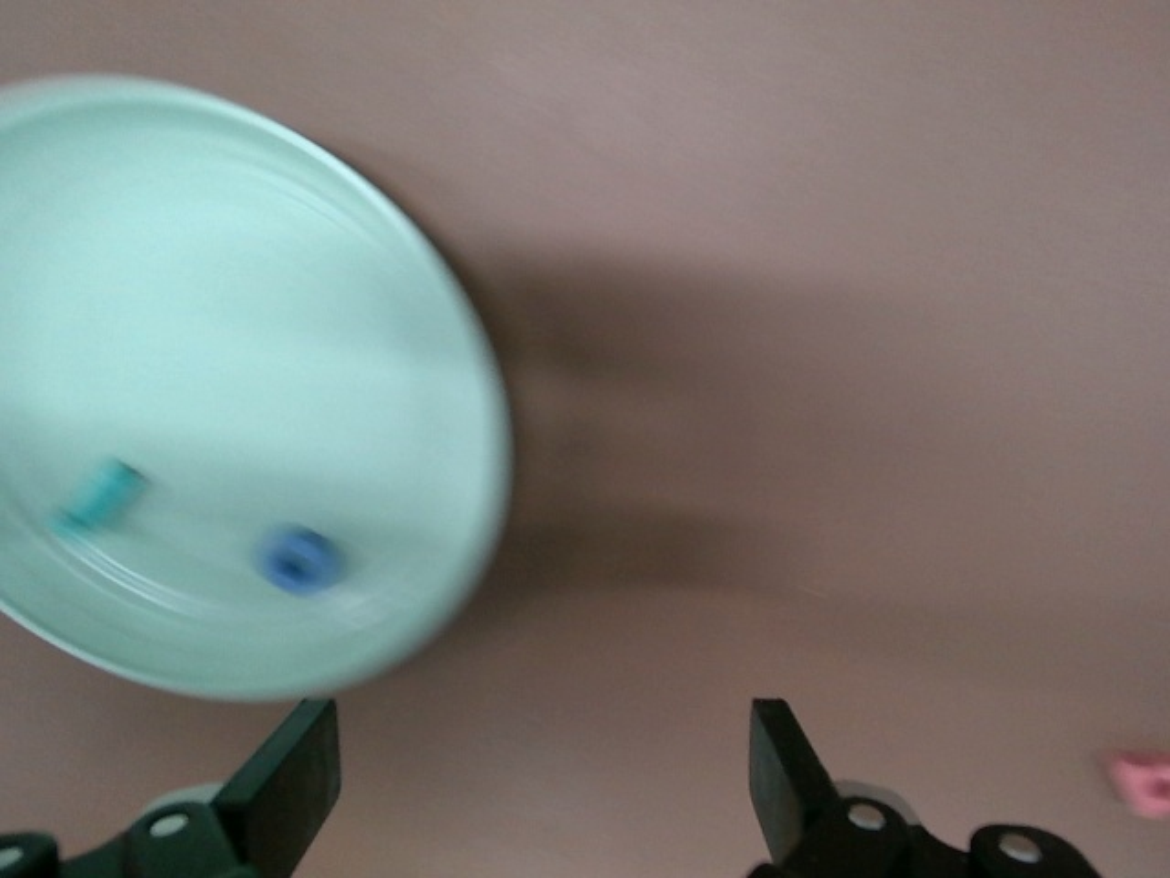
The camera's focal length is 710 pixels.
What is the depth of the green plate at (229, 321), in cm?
23.6
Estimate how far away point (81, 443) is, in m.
0.245
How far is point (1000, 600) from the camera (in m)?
0.266
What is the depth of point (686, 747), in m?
0.292
